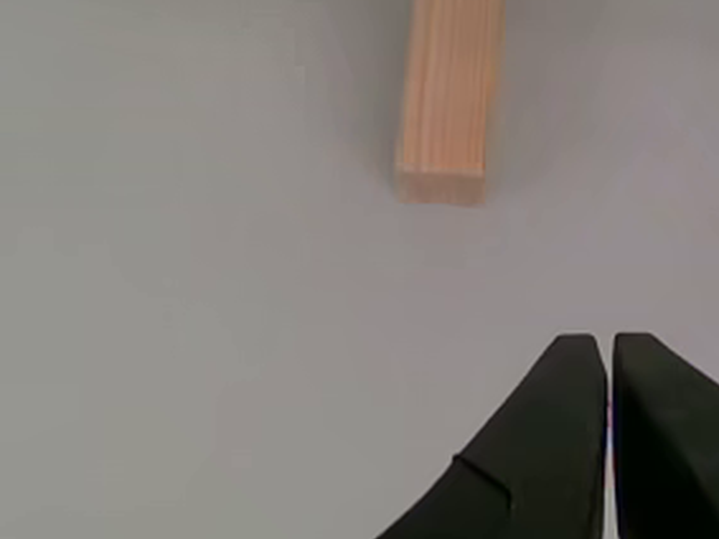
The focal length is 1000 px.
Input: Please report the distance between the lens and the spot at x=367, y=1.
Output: About 46 centimetres.
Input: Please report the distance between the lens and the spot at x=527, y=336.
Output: About 43 centimetres.
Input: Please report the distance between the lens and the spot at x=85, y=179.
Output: About 46 centimetres.
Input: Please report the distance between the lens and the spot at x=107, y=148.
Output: About 46 centimetres.
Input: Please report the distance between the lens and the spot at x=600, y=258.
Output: About 43 centimetres.
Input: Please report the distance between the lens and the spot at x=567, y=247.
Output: About 43 centimetres.
